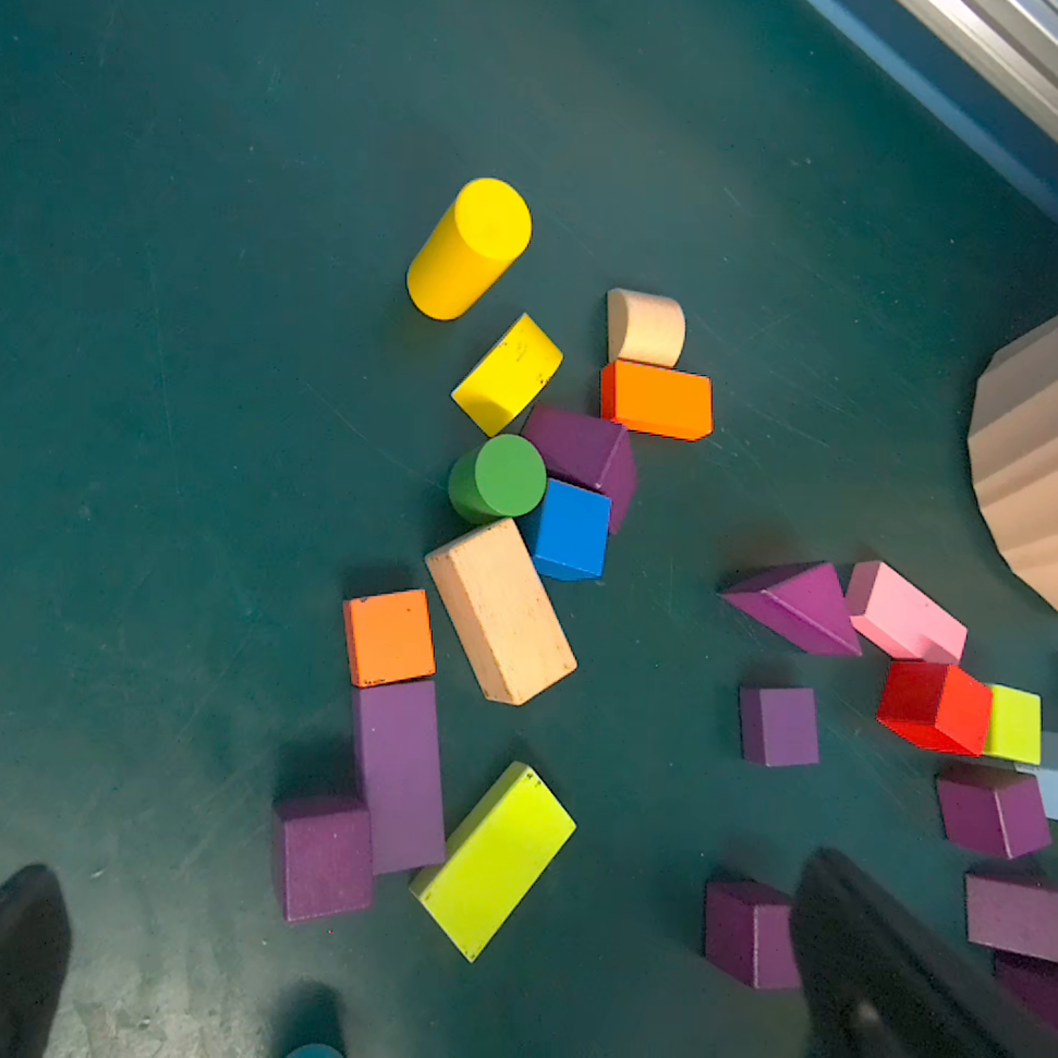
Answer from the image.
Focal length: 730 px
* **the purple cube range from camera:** 237 millimetres
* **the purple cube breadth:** 30 millimetres
